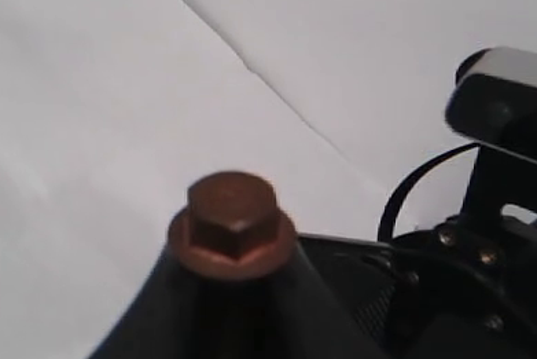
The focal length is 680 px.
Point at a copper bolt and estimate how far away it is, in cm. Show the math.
Position in the image: (231, 234)
Endpoints: (170, 226), (293, 226)
Size in the image = 293 - 170 = 123 px
Physical size ~ 1.9 cm
Depth = focal length * physical size / size in the image = 680 * 1.9 / 123 = 10.5 cm
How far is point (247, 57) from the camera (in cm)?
76.7
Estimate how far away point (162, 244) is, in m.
0.541
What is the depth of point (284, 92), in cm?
76.0
